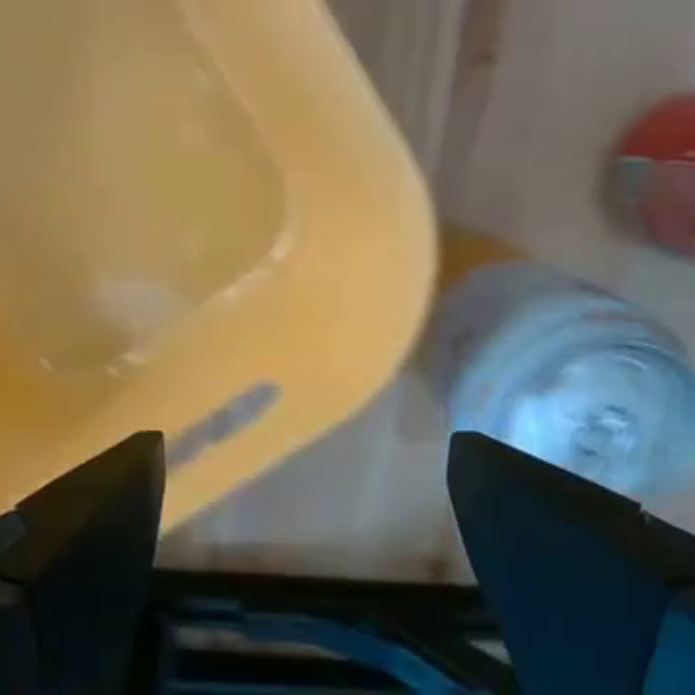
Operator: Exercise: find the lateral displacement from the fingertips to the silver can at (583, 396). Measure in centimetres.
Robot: 7.2 right
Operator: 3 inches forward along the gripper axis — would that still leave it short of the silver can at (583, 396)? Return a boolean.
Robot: False
